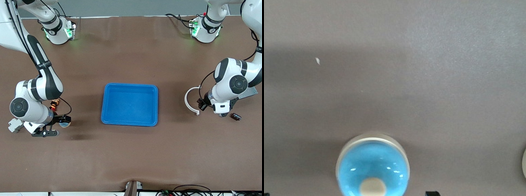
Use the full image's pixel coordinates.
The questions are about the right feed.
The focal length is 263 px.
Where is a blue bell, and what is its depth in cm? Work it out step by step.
Position in the image: (371, 171)
Edges: (338, 182), (407, 161)
Span in the image = sqrt((407 - 338)^2 + (182 - 161)^2) = 72 px
Physical span: about 5.9 cm
Distance = focal length * physical span / span in the image = 263 * 5.9 / 72 = 21.6 cm
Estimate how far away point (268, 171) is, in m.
0.242
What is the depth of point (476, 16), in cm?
21.0
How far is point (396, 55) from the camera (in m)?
0.219
